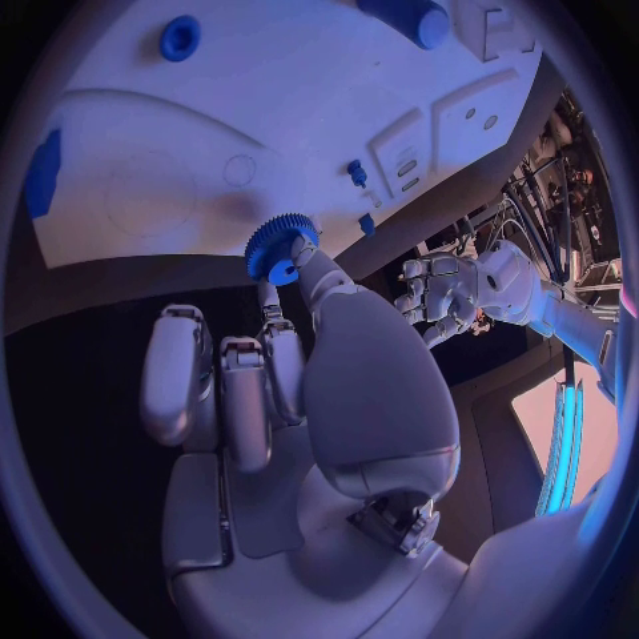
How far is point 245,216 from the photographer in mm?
145

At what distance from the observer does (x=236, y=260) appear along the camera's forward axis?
0.688 feet

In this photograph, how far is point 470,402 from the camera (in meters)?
1.701

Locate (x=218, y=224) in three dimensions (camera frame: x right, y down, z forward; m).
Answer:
(-0.084, -0.067, 0.136)

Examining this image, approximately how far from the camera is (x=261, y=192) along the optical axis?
129 mm

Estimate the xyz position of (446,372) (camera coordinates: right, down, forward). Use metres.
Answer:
(2.006, 0.638, 2.251)

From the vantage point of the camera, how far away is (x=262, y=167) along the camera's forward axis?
0.108 meters

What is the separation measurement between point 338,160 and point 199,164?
11.0 cm

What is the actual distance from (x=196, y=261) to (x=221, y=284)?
7.0cm

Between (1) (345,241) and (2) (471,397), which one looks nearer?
(1) (345,241)

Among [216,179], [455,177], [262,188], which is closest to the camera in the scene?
[216,179]

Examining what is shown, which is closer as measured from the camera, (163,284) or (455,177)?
(163,284)

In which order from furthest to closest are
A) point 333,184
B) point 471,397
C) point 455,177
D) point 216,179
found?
point 471,397 > point 455,177 > point 333,184 > point 216,179

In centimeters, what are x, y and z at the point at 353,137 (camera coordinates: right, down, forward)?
(3.1, -11.6, 11.3)

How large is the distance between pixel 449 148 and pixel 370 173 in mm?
106

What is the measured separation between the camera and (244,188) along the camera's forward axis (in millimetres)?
117

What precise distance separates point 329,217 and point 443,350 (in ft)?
9.324

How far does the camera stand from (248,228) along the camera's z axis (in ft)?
0.528

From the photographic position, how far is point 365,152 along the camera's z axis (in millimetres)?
131

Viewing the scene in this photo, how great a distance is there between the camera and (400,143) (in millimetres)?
119

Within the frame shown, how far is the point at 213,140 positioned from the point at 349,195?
0.150 metres

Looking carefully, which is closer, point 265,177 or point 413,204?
point 265,177
